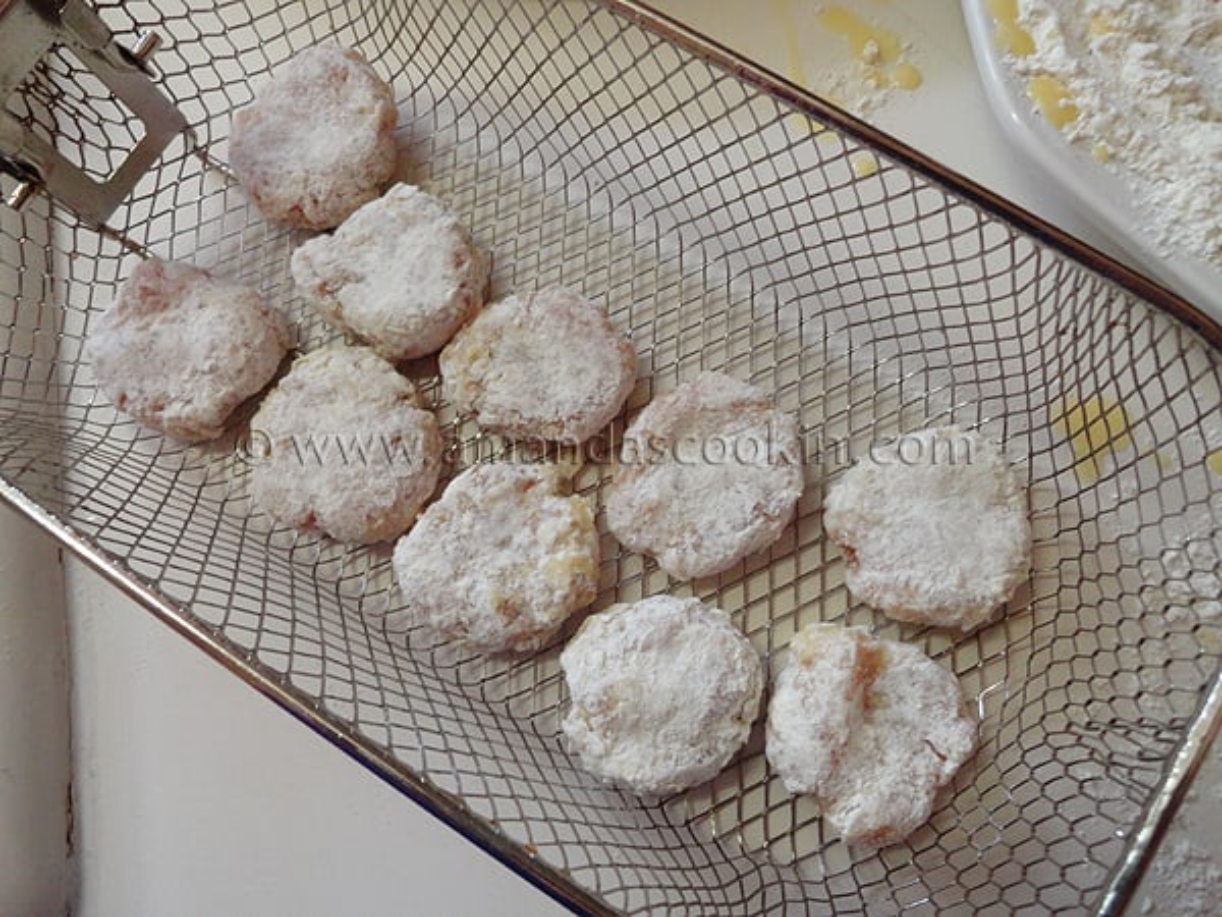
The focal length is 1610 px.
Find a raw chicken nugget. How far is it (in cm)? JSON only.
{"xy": [866, 730], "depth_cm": 32.7}
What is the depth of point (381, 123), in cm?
37.7
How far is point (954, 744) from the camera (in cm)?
32.5
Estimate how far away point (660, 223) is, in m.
0.384
